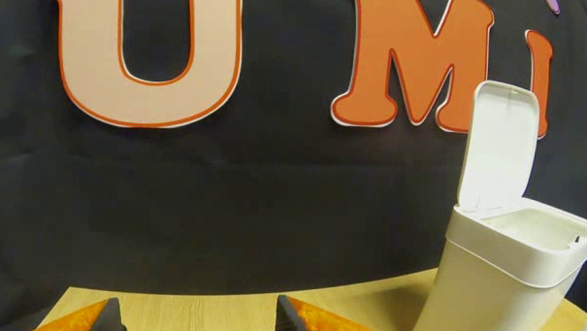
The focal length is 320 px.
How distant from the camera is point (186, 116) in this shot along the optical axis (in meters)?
0.410

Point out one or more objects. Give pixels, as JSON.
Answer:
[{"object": "white desktop bin", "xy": [503, 287]}]

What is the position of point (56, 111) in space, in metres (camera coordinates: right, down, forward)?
(-0.353, -0.101, 0.366)

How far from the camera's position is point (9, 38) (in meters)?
0.295

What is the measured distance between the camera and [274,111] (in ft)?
1.460

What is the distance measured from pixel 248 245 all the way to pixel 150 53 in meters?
0.379

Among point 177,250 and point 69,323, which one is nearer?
point 69,323

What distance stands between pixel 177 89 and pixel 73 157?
20.8 centimetres

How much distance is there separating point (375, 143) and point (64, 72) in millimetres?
500

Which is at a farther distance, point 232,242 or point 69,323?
point 232,242

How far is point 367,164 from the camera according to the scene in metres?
0.507

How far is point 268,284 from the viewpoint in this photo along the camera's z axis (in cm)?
54.9

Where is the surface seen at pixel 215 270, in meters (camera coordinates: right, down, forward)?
(-0.129, 0.212, 0.511)

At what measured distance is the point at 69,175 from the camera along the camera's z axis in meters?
0.395

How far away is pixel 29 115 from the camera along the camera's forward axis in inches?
13.69

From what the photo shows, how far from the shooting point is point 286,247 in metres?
0.527

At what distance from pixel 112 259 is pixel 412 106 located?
23.68 inches

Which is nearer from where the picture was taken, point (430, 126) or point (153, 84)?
point (153, 84)
